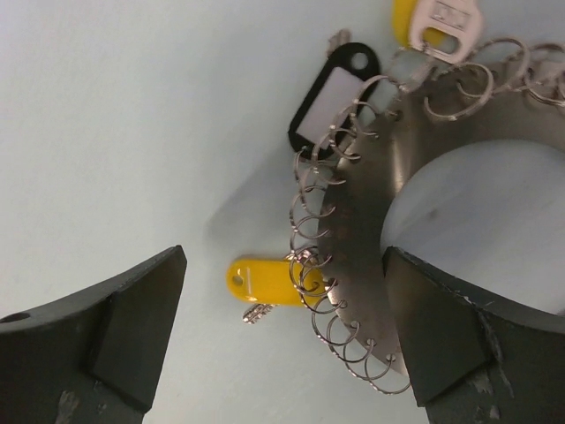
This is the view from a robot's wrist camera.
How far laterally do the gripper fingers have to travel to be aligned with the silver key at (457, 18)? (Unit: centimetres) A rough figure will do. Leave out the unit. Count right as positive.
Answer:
6
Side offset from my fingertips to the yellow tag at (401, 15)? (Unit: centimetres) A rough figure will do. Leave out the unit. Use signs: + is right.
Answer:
4
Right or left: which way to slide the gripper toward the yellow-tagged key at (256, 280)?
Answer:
left
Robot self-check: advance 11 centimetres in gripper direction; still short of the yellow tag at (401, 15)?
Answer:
No
